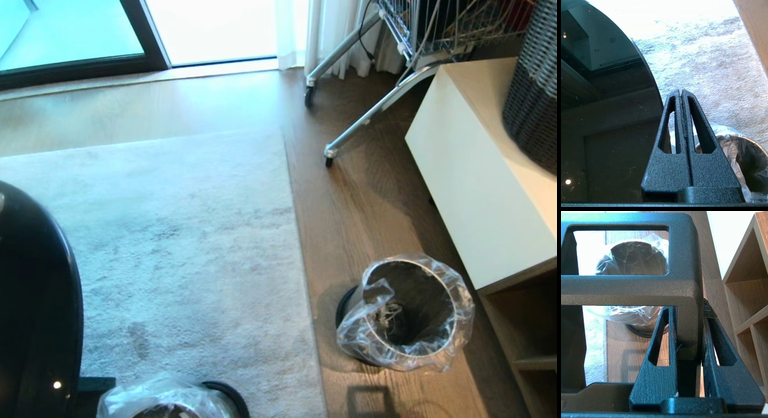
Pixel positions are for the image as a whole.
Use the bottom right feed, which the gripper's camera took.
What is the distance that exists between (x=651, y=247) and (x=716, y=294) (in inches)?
14.69

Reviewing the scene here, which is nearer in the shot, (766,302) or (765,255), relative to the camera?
(765,255)

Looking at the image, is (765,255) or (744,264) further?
(744,264)

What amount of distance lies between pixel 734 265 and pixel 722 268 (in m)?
0.109

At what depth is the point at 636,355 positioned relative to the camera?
2.293ft

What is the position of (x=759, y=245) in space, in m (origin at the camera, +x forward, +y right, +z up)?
(0.361, 0.191, 0.139)

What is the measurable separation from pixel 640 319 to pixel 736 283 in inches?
14.18

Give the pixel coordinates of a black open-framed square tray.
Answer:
(616, 288)

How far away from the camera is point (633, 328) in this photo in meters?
0.713

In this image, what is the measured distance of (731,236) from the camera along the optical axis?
485mm

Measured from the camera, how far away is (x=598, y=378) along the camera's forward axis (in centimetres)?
68.1

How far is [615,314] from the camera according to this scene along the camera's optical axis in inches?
16.43

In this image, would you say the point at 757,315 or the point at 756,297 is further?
the point at 756,297

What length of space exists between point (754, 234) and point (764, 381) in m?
0.334

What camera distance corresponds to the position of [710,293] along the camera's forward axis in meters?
0.741

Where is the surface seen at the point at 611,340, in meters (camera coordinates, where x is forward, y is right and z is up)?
(0.721, -0.209, -0.102)

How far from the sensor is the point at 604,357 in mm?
704

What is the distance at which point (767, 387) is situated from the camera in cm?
40.5
